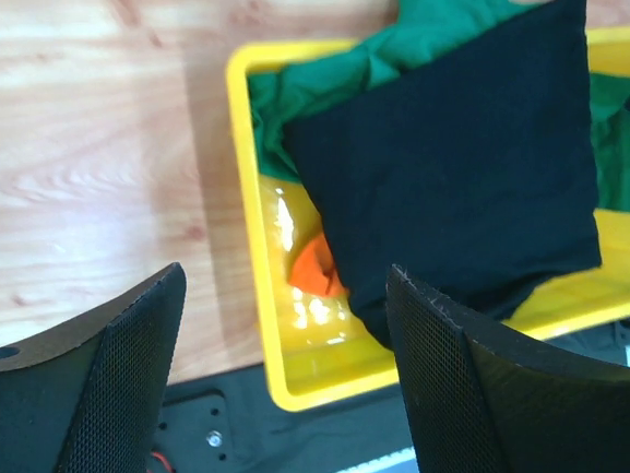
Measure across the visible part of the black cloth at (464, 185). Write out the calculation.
Physical size ~ 21.3 cm
Opposite edges: (329, 243), (589, 133)
Size in the image = sqrt((589 - 329)**2 + (243 - 133)**2) = 282 px
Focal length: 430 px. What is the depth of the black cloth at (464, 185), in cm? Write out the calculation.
Depth = focal length * physical size / size in the image = 430 * 21.3 / 282 = 32.5 cm
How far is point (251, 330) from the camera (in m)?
0.347
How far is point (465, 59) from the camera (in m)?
0.268
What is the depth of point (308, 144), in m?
0.275
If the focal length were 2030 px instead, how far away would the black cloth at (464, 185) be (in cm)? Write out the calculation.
Depth = focal length * physical size / size in the image = 2030 * 21.3 / 282 = 153.3 cm
